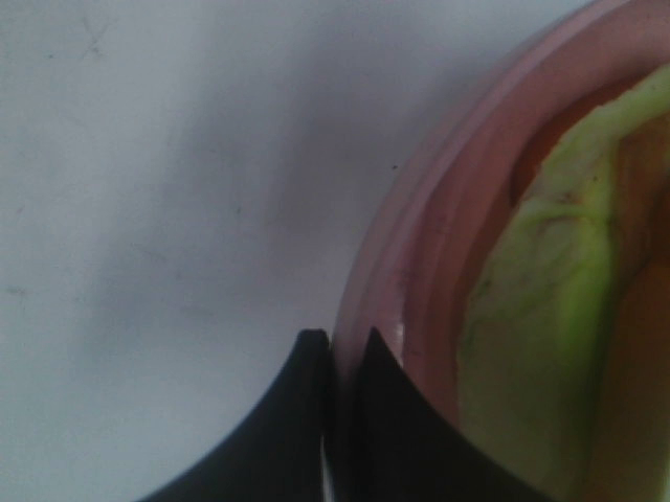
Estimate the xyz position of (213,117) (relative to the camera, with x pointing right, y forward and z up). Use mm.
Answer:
(-44, 187, 41)

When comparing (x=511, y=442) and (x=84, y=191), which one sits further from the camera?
(x=84, y=191)

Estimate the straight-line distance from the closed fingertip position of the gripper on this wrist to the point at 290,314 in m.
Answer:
0.09

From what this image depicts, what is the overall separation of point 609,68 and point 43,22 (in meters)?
0.16

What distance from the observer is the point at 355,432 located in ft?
0.31

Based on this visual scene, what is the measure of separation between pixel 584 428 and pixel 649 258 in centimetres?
4.3

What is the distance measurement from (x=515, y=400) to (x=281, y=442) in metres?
0.08

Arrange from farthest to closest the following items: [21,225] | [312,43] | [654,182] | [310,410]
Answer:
[312,43] → [21,225] → [654,182] → [310,410]

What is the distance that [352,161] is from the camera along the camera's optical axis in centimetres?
20.8

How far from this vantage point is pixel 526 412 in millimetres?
129

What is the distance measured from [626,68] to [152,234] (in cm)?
15.2

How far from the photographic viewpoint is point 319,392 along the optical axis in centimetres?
9.2

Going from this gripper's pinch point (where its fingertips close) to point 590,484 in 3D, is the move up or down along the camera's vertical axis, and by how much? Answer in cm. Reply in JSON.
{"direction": "down", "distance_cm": 2.9}

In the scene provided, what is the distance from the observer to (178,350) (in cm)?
19.4

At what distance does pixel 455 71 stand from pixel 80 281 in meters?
0.17

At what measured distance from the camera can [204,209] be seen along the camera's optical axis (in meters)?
0.19

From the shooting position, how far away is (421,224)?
128 mm

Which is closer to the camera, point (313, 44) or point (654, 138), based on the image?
point (654, 138)

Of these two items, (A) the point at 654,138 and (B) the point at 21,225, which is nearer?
(A) the point at 654,138

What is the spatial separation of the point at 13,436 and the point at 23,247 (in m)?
0.07

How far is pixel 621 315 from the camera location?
0.12 metres

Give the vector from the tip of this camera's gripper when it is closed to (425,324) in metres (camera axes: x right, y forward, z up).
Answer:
(0.022, 0.010, 0.008)

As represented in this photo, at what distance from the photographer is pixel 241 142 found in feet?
0.63

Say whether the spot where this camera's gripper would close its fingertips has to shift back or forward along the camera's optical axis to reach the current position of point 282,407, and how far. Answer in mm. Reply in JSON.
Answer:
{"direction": "back", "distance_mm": 38}

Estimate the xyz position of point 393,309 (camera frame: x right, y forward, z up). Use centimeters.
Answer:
(1.4, 12.9, -1.9)

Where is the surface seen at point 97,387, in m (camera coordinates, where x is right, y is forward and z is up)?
(-0.084, 0.186, -0.055)

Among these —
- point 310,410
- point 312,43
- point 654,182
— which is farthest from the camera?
point 312,43
